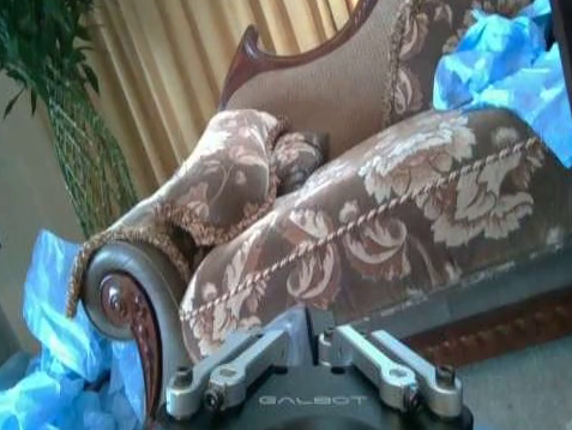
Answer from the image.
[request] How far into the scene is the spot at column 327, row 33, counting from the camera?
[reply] The depth of the spot at column 327, row 33 is 2.29 m.
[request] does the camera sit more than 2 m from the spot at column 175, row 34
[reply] Yes
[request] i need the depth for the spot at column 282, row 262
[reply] Along the camera's viewing axis, the spot at column 282, row 262 is 0.91 m out.
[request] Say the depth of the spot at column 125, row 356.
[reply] From the viewpoint of this photo, the spot at column 125, row 356 is 1.39 m away.
